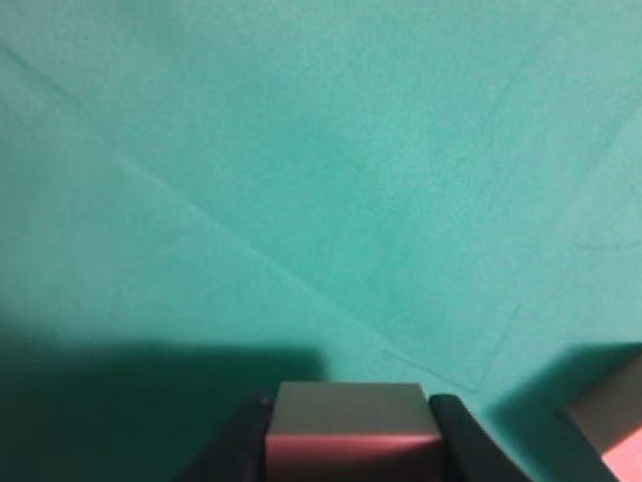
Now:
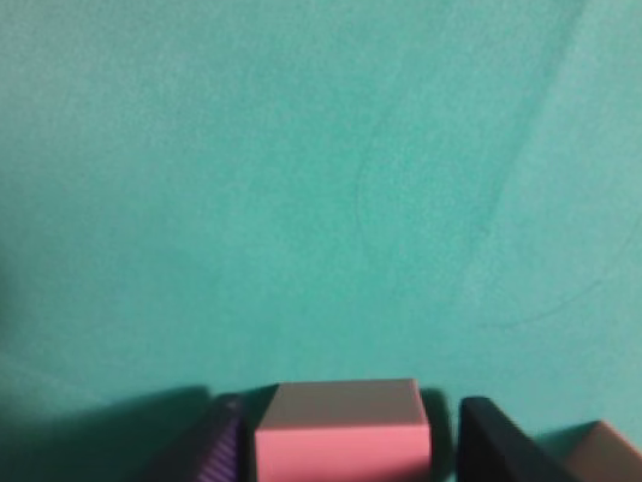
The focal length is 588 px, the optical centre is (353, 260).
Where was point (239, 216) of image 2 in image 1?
[393, 116]
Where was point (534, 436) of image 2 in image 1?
[598, 345]
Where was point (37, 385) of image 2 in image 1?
[201, 224]
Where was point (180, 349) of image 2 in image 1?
[322, 217]
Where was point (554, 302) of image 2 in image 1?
out of view
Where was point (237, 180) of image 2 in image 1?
[398, 85]
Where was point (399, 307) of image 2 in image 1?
[510, 216]
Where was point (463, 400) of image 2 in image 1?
on the gripper
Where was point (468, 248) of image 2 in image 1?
[579, 177]
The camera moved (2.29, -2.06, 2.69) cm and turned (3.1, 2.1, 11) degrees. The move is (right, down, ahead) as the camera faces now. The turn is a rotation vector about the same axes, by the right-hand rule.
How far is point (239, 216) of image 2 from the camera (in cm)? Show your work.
Same point in image 1: (393, 116)
Lens distortion: small
Without the rotation = (393, 116) rotated by (-3.1, -2.1, -11) degrees = (346, 146)
Shift in x = 346 - 239 = 107 px
Pixels from centre = 346 - 353 = -7 px
Depth = (focal length * move right - pixels from centre * move ahead) / shift = (588 * 2.29 - (-7) * 2.69) / 107 = (1346.52 - (-18.83)) / 107 = 1365.35 / 107 = 12.8 cm
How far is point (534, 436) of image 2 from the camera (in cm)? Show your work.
Same point in image 1: (598, 345)
Lens distortion: small
Without the rotation = (598, 345) rotated by (-3.1, -2.1, -11) degrees = (589, 330)
Shift in y = 330 - 436 = -106 px
Pixels from centre = 330 - 260 = 70 px
Depth = (focal length * move down - pixels from centre * move ahead) / shift = (588 * (-2.06) - 70 * 2.69) / (-106) = (-1211.28 - 188.3) / (-106) = -1399.58 / (-106) = 13.2 cm
